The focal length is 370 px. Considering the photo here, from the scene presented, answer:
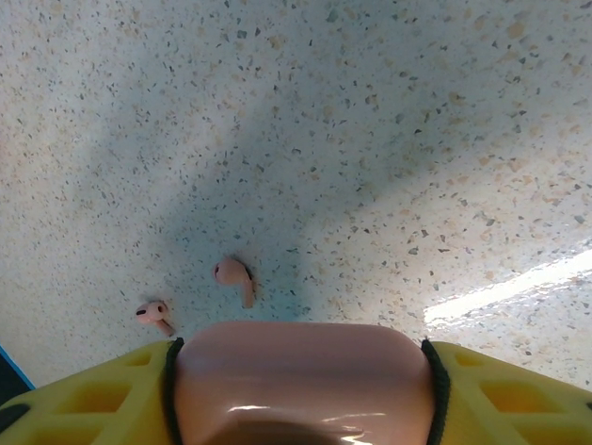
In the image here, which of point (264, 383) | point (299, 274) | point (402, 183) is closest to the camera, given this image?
point (264, 383)

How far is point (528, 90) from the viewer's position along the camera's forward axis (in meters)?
0.112

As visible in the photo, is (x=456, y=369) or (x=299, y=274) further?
(x=299, y=274)

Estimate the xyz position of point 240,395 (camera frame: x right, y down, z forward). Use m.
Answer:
(-0.010, 0.032, 0.068)

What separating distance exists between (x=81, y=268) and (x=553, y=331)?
1.064ft

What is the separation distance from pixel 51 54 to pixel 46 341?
1.155 ft

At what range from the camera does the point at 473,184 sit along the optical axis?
13.1 cm

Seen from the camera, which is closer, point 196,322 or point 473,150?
point 473,150

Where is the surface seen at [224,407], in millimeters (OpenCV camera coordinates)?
(-13, 35, 69)

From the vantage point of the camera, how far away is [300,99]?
0.150 meters

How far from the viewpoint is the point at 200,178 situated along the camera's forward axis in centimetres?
19.6

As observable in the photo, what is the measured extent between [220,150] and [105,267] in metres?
0.167

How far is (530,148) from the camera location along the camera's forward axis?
4.65 inches

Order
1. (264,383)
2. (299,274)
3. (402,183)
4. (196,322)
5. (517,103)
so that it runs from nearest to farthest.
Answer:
(264,383), (517,103), (402,183), (299,274), (196,322)

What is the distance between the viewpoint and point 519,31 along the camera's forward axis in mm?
108

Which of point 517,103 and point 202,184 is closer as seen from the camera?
point 517,103

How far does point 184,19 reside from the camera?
0.528 ft

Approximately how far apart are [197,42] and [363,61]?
0.078 meters

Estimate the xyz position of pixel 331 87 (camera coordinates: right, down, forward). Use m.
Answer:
(0.014, -0.052, 0.142)

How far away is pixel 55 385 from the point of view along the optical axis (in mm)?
70

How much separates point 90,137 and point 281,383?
21.8cm

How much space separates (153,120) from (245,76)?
6.5 cm

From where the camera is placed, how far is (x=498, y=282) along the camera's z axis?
141 mm
